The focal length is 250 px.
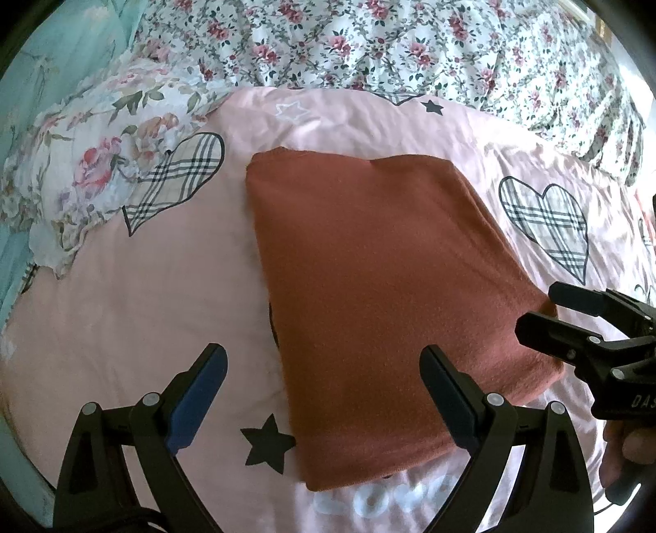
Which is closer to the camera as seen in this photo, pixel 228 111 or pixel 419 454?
pixel 419 454

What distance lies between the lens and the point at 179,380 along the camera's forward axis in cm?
7.3

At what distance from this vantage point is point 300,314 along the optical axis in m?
0.172

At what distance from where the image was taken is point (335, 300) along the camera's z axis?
0.573 feet

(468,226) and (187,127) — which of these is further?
(187,127)

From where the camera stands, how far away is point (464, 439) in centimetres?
5.9

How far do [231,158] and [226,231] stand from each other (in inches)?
4.85

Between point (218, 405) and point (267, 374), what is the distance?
4.9cm

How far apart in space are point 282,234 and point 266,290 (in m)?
0.053

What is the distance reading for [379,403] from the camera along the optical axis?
0.471ft

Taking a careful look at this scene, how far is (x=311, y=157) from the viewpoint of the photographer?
256mm

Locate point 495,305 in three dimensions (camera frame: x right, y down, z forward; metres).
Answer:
(0.141, 0.024, 0.171)

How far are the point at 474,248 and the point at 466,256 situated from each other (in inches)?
0.59

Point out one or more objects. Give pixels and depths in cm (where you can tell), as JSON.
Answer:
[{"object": "rust-orange garment", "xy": [381, 295], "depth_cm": 17.6}, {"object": "pink bedspread", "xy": [135, 312], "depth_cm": 20.5}, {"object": "floral quilt", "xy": [410, 49]}, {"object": "floral pillow", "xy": [94, 176]}]

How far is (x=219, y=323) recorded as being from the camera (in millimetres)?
204

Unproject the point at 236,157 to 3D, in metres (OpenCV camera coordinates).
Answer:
(-0.116, -0.158, 0.300)

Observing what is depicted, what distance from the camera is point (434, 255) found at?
0.195 meters
